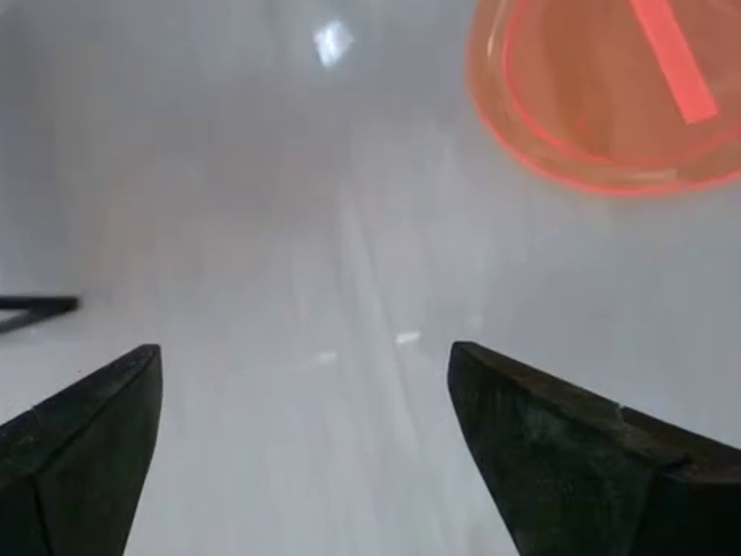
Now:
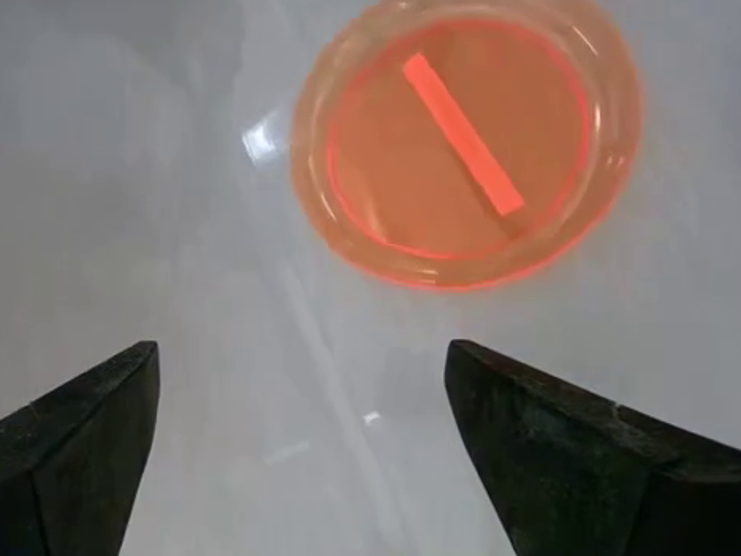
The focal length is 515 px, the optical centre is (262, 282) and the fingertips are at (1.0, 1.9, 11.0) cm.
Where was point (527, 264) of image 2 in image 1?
[709, 176]
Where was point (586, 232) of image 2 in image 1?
out of view
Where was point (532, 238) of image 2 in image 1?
[719, 150]
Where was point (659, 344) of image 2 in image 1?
out of view
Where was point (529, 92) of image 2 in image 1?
out of view
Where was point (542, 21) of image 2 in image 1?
out of view
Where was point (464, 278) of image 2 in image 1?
[635, 182]
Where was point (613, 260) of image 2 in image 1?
out of view
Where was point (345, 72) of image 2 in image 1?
out of view
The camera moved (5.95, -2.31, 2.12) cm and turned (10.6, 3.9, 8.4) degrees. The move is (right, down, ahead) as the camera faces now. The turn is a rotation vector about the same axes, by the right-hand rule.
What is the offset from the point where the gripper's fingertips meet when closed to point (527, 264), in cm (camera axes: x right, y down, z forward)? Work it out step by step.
In image 1: (709, 176)
Lens distortion: small
Corrected for the turn = (709, 176) rotated by (-10.6, -3.9, -8.4) degrees = (627, 219)
Disparity in x = 627 - 527 = 100 px
Pixels from centre = 627 - 262 = 365 px
Depth = (focal length · move right - pixels from centre · move ahead) / disparity = (515 · 5.95 - 365 · 2.12) / 100 = (3064.25 - 773.8) / 100 = 2290.45 / 100 = 22.9 cm
Right of the camera = (x - centre x) · depth / focal length = (527 - 262) · 22.9 / 515 = 11.8 cm
Down from the camera = (y - centre y) · depth / focal length = (264 - 282) · 22.9 / 515 = -0.8 cm
From the fingertips = (right, down, depth) - fingertips = (11.8, -0.8, 22.9) - (1.0, 1.9, 11.0) = (10.8, -2.7, 11.9) cm
Between the fingers? no
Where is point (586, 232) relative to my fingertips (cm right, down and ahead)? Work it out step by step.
In image 1: out of view, so can't triangulate
Depth by eye ≈ 21.3 cm
Right of the camera ≈ 13.6 cm
Down from the camera ≈ -2.1 cm
From the fingertips = (right, down, depth) - fingertips = (13.6, -2.1, 21.3) - (1.0, 1.9, 11.0) = (12.6, -4.0, 10.3) cm
Between the fingers? no
